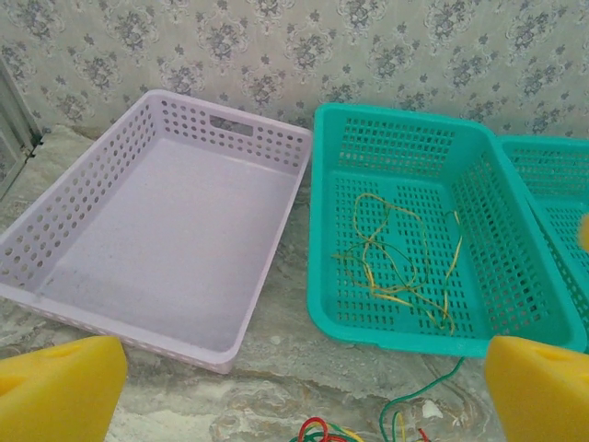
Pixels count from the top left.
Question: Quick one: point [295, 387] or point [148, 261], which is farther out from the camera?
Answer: Point [148, 261]

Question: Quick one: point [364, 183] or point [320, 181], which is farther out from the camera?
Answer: Point [364, 183]

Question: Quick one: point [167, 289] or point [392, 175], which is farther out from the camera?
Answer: Point [392, 175]

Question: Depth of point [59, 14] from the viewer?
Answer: Approx. 45 cm

